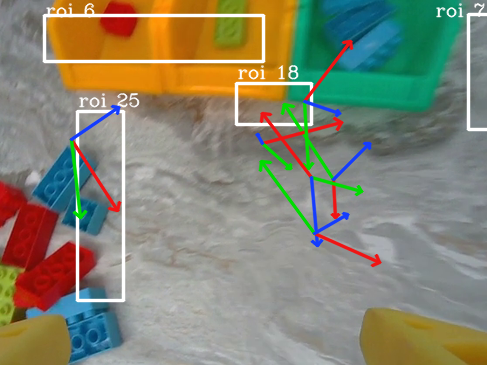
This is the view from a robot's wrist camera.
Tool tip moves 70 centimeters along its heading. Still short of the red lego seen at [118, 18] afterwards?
No
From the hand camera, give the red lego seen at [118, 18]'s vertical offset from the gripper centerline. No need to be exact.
Up 9 centimeters
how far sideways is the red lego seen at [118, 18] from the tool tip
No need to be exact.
Left 11 centimeters
